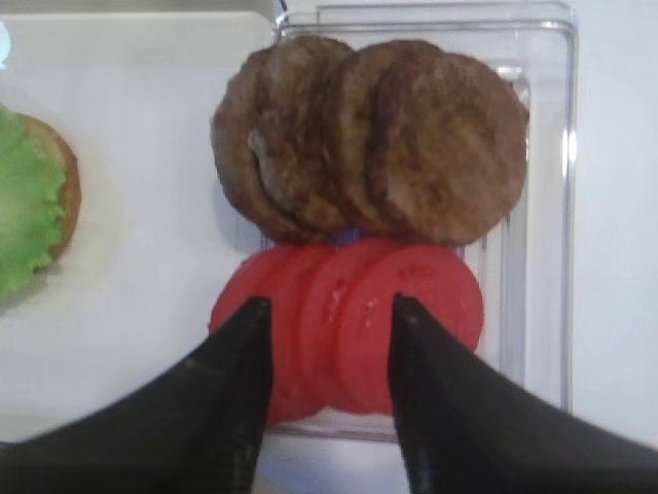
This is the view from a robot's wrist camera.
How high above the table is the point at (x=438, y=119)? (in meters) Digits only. 0.052
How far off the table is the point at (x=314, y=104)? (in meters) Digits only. 0.070
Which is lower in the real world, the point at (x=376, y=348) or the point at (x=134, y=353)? point at (x=134, y=353)
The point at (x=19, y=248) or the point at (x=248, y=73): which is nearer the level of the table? point at (x=19, y=248)
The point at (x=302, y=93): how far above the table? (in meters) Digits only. 0.076
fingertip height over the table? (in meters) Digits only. 0.147
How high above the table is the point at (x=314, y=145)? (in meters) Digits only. 0.067
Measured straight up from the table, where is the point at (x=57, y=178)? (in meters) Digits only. 0.021
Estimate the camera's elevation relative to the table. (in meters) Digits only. 0.267
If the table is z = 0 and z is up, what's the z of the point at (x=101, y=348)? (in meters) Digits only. 0.000
